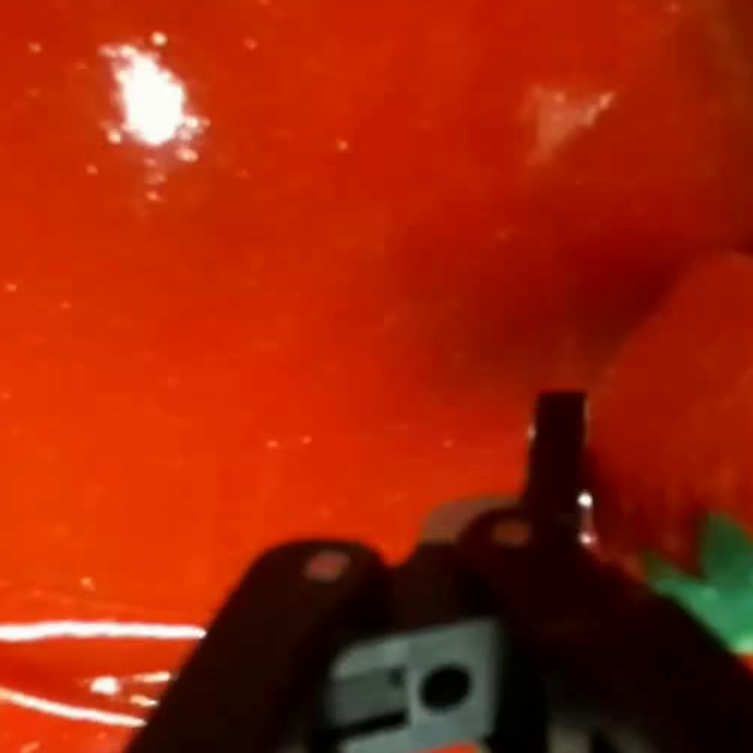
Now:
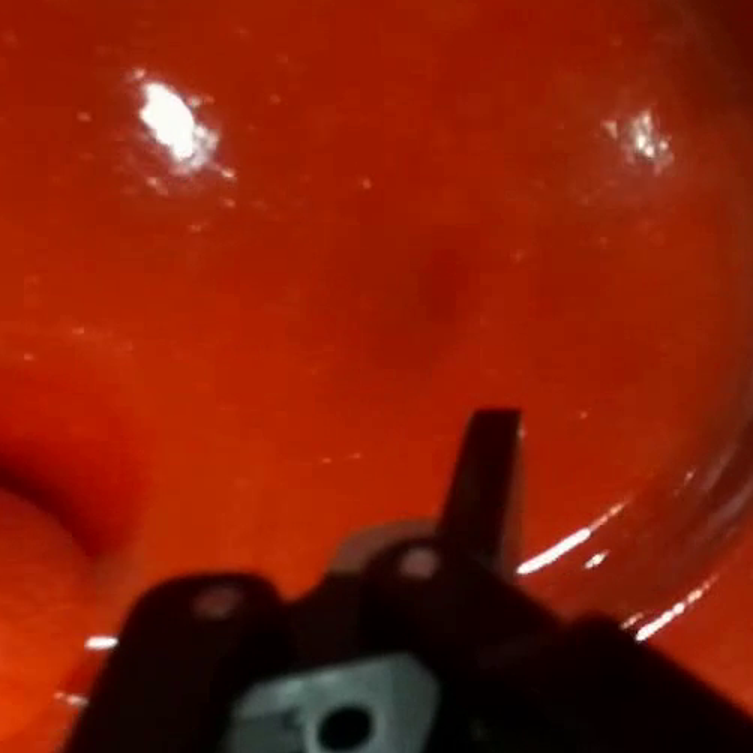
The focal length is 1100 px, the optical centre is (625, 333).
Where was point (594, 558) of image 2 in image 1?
hidden
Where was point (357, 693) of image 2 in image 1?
on the gripper
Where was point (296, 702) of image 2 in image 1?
on the gripper
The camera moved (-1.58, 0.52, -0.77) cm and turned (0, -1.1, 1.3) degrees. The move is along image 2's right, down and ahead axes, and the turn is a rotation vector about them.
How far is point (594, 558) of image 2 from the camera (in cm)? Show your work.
Same point in image 1: hidden, so can't triangulate
Depth ≈ 20.0 cm
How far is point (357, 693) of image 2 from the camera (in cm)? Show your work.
Same point in image 1: it moves with the camera, so can't triangulate
Depth ≈ 11.0 cm
